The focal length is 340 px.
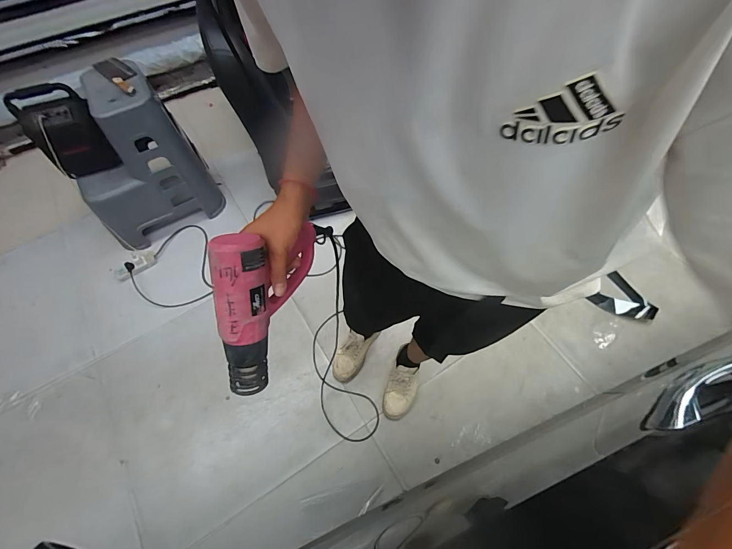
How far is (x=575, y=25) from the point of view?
0.439 ft

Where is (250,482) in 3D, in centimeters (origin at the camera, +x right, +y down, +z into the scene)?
(-38.3, 69.1, 112.7)

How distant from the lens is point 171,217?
150.4cm

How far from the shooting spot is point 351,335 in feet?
4.170

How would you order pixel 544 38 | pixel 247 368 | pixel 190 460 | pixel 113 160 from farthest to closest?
pixel 113 160, pixel 190 460, pixel 247 368, pixel 544 38

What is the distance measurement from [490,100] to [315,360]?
126.3cm

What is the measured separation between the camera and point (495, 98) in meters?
0.172

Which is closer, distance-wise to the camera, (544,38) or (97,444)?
(544,38)

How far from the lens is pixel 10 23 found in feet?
5.118

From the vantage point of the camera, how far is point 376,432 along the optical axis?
3.947 ft

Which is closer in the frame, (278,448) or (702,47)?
(702,47)

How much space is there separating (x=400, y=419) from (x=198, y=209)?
1273 mm

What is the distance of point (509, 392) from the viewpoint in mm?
1289

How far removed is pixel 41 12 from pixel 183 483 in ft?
7.375

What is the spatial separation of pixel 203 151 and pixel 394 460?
1732 millimetres

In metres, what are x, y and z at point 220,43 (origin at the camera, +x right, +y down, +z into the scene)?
(-0.437, -0.693, 1.019)

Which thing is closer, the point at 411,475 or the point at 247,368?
the point at 247,368

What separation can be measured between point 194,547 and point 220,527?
8.2cm

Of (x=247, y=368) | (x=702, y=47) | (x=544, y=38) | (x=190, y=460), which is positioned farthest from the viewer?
(x=190, y=460)

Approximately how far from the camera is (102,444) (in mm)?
1203

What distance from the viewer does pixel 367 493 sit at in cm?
108.8

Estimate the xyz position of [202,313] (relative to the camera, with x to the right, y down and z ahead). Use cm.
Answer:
(-68.0, 16.1, 141.1)

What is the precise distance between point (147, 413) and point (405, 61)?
147.0cm
